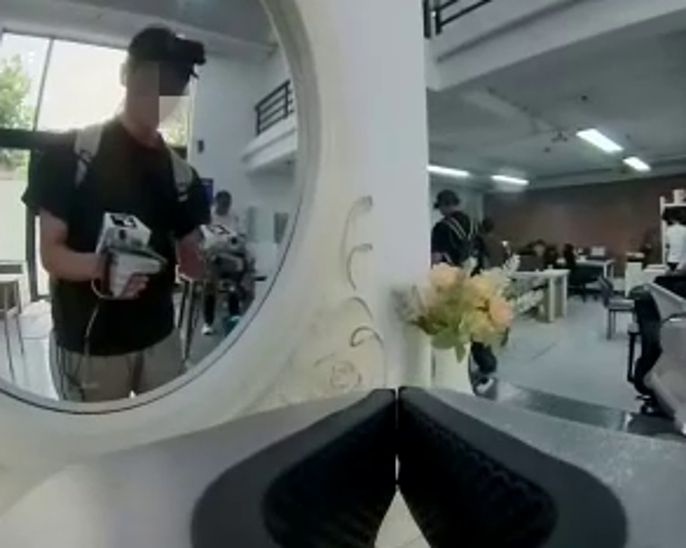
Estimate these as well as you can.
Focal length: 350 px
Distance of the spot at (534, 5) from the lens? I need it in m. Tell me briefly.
The camera is 1.71 metres from the spot at (534, 5).

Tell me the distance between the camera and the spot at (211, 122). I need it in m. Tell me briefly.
Around 0.36 metres.

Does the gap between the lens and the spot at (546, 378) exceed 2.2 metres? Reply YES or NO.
YES

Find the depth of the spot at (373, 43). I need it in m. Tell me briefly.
About 0.46 metres from the camera.

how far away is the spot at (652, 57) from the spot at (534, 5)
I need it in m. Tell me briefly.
Straight line: 1.19 metres.

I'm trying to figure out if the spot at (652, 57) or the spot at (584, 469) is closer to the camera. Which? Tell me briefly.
That would be the spot at (584, 469).

